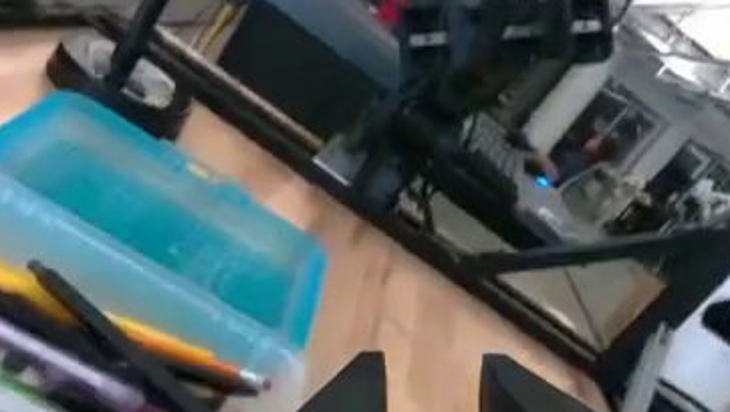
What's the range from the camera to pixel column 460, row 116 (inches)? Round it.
I'd say 29 in.
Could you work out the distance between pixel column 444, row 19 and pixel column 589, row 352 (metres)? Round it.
Looks like 0.45 m.
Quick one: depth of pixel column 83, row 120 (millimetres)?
I'd say 562 mm.
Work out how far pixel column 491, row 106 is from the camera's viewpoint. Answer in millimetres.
Somewhere near 668 mm.
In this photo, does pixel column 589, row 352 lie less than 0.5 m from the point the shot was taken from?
no
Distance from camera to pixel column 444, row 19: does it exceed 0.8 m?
no
